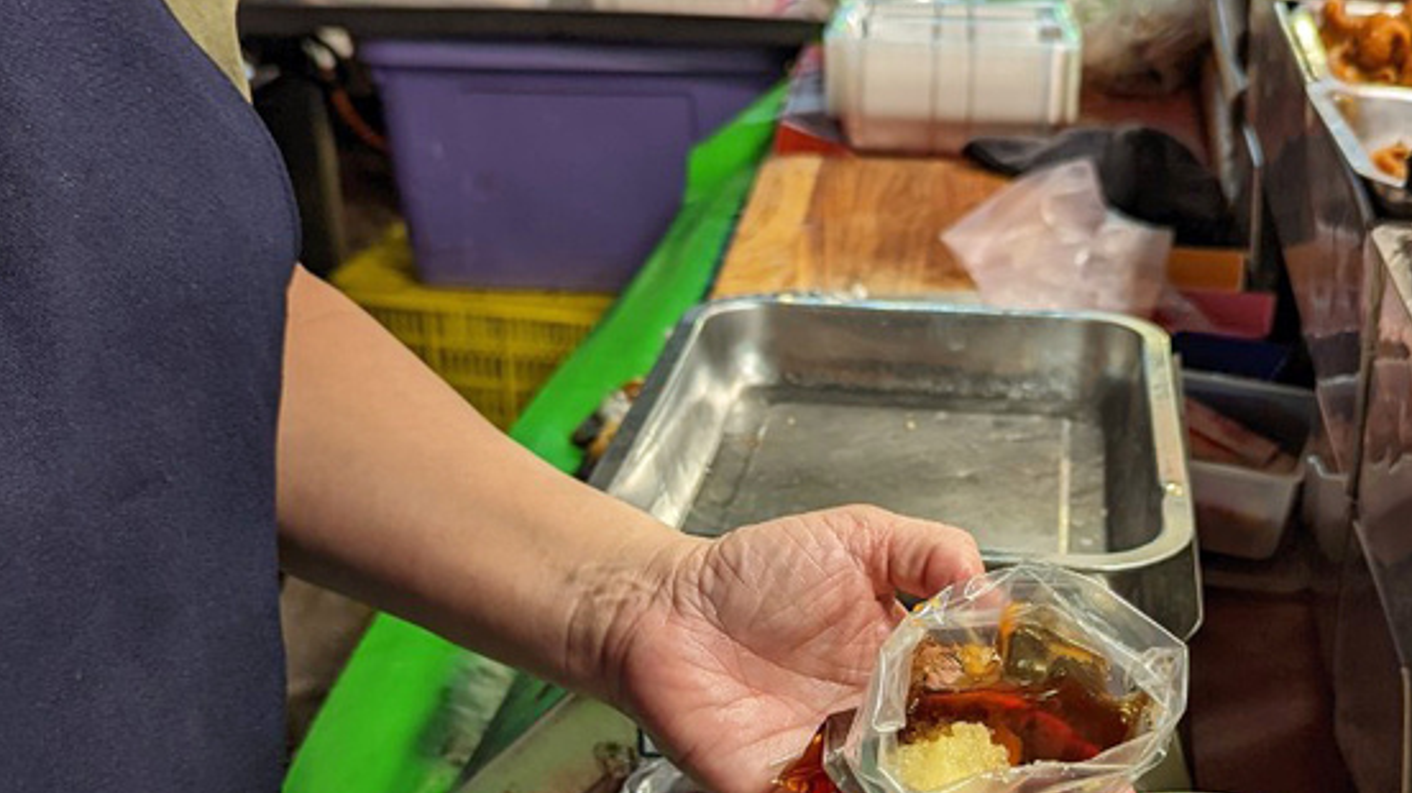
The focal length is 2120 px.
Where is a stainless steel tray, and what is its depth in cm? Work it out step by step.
Location: (927, 431)
Endpoints: (643, 395), (1183, 469)
Apparent size = sqrt((1183 - 643)**2 + (469 - 395)**2) = 545 px
True size ~ 25.5 cm
Depth = focal length * true size / apparent size = 2120 * 25.5 / 545 = 99.2 cm
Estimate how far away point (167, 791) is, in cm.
64.7
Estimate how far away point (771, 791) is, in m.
0.65
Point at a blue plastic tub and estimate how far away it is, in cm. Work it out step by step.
Location: (548, 154)
Endpoints: (402, 185), (773, 85)
Apparent size = sqrt((773 - 402)**2 + (185 - 85)**2) = 384 px
True size ~ 32.8 cm
Depth = focal length * true size / apparent size = 2120 * 32.8 / 384 = 181.1 cm
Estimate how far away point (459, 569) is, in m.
0.69
